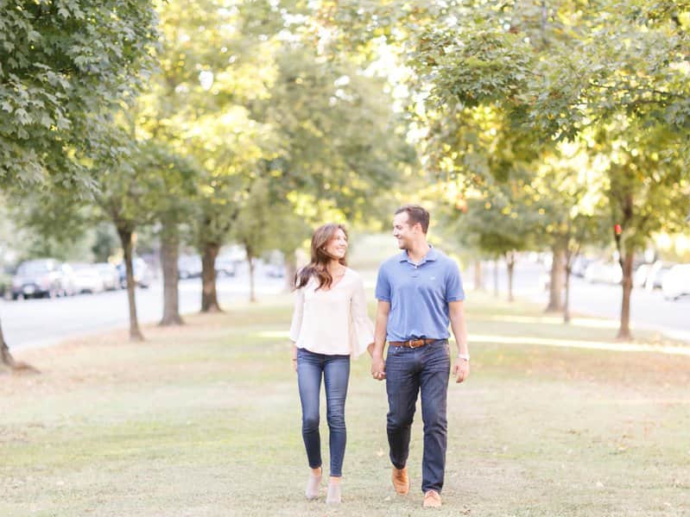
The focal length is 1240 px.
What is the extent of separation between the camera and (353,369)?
1973cm

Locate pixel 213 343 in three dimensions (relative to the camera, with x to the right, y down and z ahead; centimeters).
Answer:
(-278, 181, 2645)

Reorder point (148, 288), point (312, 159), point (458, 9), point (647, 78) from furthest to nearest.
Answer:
point (148, 288) > point (312, 159) > point (458, 9) > point (647, 78)

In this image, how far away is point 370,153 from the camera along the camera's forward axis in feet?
126

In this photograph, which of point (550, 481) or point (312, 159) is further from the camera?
point (312, 159)

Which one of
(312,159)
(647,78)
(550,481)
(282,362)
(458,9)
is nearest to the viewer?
(550,481)

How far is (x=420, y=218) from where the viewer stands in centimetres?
798

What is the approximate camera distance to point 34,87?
32.9 feet

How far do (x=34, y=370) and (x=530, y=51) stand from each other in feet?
34.3

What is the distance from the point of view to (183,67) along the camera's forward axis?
2796cm

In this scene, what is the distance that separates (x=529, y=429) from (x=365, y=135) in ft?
83.2

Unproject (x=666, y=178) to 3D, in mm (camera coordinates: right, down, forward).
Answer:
(5864, -1466, 22639)

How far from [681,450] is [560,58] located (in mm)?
3818

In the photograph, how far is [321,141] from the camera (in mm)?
36485

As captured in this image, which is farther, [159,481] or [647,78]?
[647,78]

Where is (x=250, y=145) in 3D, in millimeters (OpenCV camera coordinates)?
(-2157, -2594, 28567)

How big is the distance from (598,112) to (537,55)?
1319 millimetres

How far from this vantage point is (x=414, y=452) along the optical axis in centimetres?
1031

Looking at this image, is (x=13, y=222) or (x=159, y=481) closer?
(x=159, y=481)

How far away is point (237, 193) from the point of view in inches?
1328

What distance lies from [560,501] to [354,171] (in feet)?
102

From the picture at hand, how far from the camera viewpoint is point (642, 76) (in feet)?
40.5

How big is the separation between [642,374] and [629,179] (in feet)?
22.3
